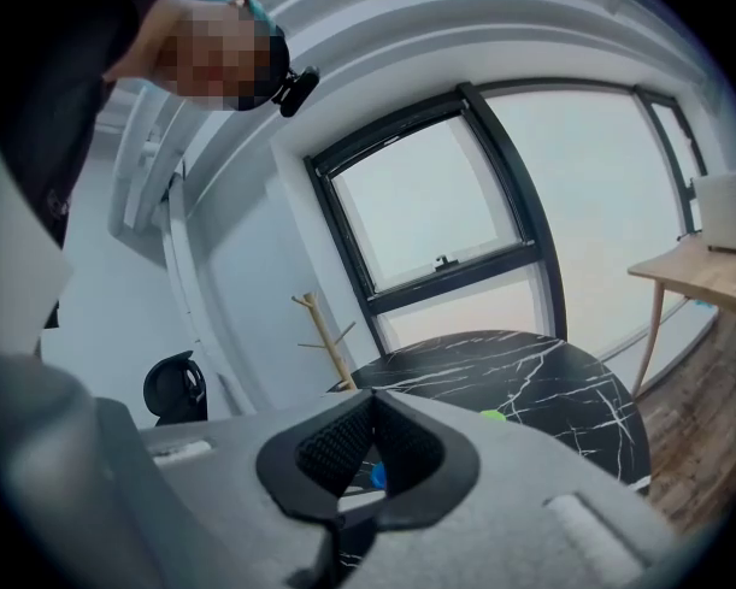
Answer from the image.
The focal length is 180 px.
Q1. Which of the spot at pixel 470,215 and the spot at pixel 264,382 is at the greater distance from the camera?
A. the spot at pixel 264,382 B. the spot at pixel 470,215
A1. A.

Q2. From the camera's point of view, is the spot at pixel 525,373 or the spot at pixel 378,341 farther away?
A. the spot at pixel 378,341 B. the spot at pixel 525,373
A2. A.

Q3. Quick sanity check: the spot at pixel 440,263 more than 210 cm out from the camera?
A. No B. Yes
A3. A.

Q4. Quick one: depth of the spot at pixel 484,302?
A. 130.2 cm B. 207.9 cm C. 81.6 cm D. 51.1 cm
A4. C.

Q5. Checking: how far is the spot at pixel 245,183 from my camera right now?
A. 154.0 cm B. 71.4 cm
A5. B.

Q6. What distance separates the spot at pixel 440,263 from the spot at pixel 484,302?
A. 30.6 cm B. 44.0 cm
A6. A.

